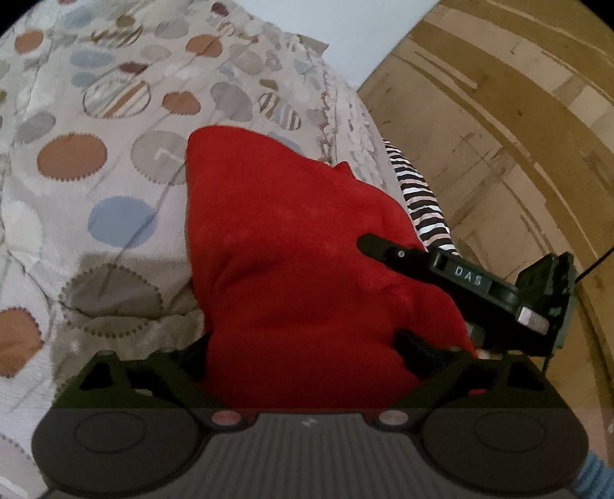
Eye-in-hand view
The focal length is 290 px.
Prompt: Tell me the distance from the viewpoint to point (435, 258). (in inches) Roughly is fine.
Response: It's 8 inches away.

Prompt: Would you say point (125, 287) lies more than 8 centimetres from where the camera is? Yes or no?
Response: yes

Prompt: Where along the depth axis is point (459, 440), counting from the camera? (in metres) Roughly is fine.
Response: Approximately 0.05 metres.

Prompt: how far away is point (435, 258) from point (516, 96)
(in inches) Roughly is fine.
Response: Close to 36 inches.

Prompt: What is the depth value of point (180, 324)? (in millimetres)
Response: Roughly 165 millimetres from the viewpoint.

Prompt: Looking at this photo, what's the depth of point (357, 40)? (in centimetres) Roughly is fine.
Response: Estimated at 109 centimetres.

